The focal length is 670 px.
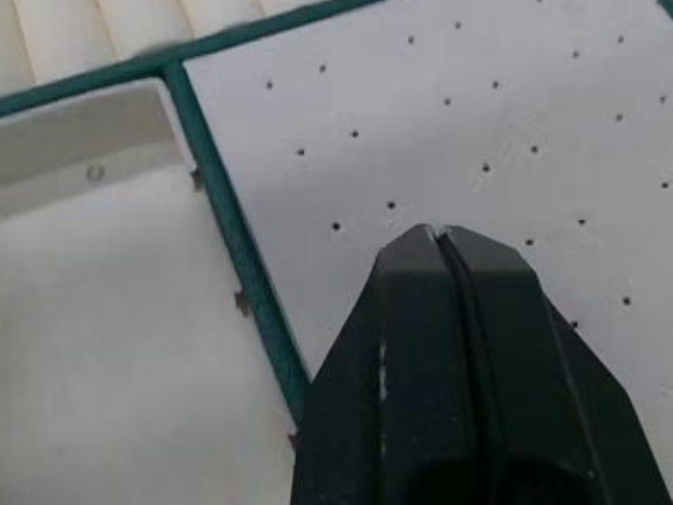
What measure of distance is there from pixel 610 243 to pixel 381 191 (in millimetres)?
35

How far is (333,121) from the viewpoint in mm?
101

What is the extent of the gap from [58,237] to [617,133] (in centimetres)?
9.0

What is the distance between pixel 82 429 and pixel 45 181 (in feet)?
0.133

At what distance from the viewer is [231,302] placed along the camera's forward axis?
10.5 cm

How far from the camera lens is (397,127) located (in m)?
0.101

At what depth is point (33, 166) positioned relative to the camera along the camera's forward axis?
110mm

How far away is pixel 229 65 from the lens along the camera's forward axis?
0.339 feet

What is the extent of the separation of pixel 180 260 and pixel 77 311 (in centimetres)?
1.7

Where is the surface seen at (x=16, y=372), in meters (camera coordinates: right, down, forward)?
(-0.046, 0.017, 0.102)

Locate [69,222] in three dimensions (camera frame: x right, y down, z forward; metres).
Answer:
(-0.042, -0.005, 0.109)

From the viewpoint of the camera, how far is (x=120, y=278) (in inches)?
4.17

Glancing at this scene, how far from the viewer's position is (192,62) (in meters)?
0.103

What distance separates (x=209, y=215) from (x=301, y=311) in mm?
28

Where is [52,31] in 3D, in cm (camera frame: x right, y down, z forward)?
(-4.6, -3.6, 10.8)

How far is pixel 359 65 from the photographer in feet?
0.341

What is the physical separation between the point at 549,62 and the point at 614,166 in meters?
0.020

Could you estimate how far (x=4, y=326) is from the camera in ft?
0.343
